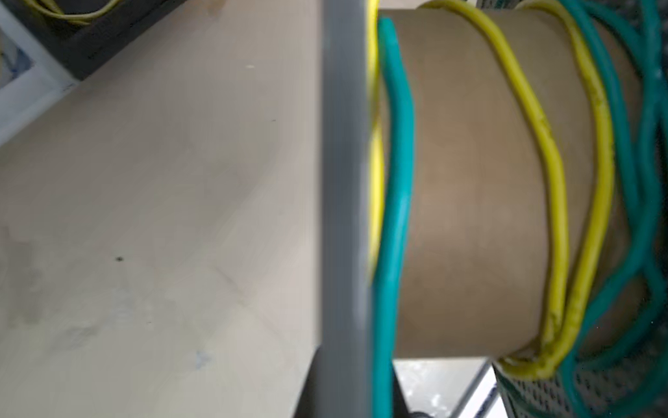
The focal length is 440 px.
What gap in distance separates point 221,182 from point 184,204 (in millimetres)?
32

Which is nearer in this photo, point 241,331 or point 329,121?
point 329,121

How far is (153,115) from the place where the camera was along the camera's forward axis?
374 millimetres

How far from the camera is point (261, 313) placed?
371 millimetres

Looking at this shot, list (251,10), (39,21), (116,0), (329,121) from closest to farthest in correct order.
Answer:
(329,121), (39,21), (116,0), (251,10)

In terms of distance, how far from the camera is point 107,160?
1.208ft

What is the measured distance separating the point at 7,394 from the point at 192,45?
27.9 centimetres

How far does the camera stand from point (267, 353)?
369 mm

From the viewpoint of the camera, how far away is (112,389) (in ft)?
1.172

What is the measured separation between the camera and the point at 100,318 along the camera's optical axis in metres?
0.360

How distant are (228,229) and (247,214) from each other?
1.9cm

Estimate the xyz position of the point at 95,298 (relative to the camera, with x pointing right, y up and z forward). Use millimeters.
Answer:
(-181, -59, 360)

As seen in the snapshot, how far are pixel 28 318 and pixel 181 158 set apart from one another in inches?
5.94

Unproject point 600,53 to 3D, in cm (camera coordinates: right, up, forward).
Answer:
(6.0, 3.3, 9.0)

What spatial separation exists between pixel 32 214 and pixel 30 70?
0.346 feet

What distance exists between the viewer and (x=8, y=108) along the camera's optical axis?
0.327 metres

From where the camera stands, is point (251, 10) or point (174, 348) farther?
point (251, 10)

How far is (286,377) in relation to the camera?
36.9cm

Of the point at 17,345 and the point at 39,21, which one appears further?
the point at 17,345

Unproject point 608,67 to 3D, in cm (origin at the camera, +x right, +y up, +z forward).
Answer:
(6.1, 2.9, 8.9)

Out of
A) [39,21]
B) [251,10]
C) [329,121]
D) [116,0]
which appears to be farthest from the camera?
[251,10]

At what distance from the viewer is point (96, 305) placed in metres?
0.360

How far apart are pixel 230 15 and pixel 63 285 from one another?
246 millimetres
